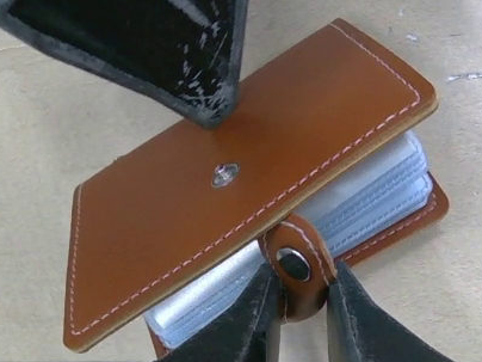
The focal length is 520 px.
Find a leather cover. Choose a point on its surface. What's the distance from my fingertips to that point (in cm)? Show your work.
Where the fingertips would meet: pixel (302, 272), depth ≈ 15.0 cm
Leather cover: pixel (334, 97), depth ≈ 13.7 cm
Ahead = object depth − fingertip depth = 13.7 − 15.0 = -1.3 cm
Right of the fingertips ≈ 0.9 cm
Down from the fingertips ≈ -4.7 cm
Straight-line distance = √(ahead² + right² + down²) = √((-1.3)² + 0.9² + (-4.7)²) = 5.0 cm
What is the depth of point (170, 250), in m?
0.127
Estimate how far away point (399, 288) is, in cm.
16.9
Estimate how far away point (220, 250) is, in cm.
12.1
